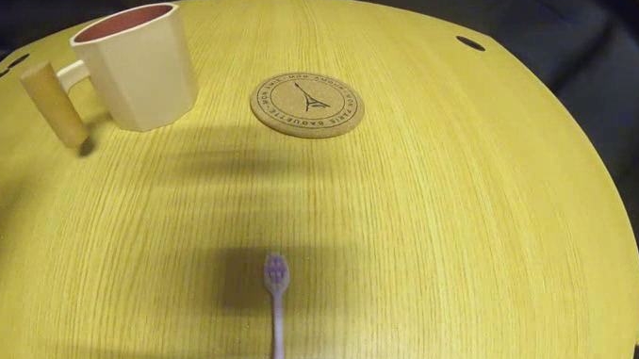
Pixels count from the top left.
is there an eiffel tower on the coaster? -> yes, in the middle
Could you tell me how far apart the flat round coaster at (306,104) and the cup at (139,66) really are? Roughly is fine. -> I'd say 5 inches.
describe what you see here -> a yellowish wood-grain table with curved edges fills most of the view, with a dark background behind it. a pale mug with a reddish inside sits at the upper left beside a small wooden cylinder, and a round printed coaster lies to its right. a toothbrush with purple bristles pokes in from the bottom.
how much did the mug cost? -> i can't tell the mug's price from a photo.
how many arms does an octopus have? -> eight
